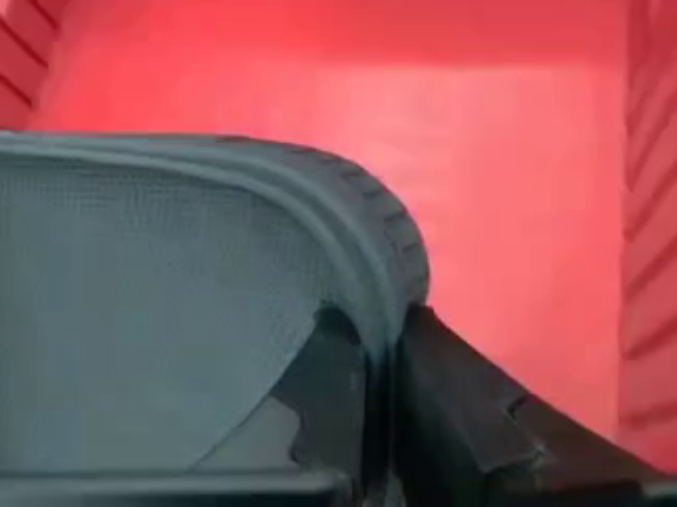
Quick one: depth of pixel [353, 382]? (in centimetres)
approximately 7.8 cm
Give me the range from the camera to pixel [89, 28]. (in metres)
approximately 0.483 m
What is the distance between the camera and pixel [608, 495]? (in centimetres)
approximately 4.1 cm
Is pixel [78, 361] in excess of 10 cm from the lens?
yes
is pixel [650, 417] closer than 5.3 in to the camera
no
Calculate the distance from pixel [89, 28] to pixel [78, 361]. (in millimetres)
approximately 413 mm
